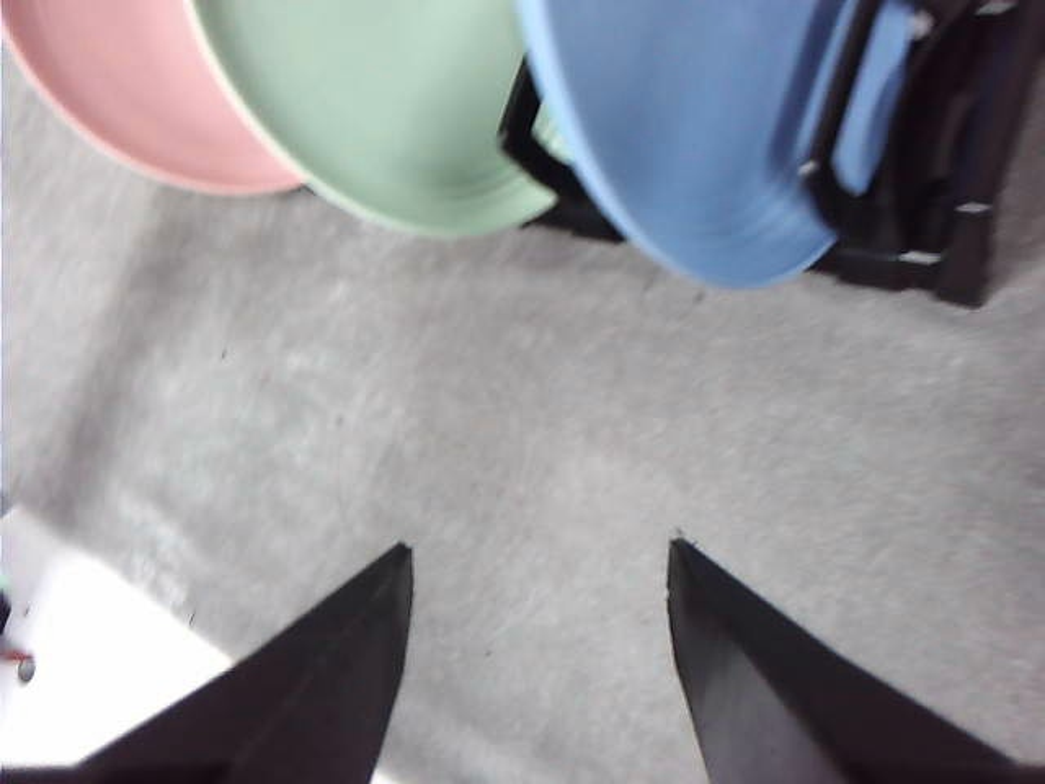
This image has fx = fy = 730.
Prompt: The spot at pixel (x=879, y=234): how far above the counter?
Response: Approx. 2.5 centimetres.

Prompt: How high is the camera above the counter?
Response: Approx. 29.7 centimetres.

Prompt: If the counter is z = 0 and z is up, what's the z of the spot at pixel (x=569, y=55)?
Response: Approx. 15.8 centimetres.

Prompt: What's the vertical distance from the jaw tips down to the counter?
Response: Approx. 18.5 centimetres.

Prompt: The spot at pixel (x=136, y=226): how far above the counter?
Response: Approx. 0.0 centimetres.

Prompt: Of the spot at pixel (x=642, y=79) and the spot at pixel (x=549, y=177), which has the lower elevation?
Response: The spot at pixel (x=549, y=177).

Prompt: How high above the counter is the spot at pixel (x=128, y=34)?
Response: Approx. 10.5 centimetres.

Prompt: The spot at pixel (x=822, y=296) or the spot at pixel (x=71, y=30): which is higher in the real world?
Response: The spot at pixel (x=71, y=30).

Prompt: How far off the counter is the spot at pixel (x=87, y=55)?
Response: Approx. 11.9 centimetres.

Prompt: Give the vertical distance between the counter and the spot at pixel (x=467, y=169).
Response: Approx. 4.6 centimetres.

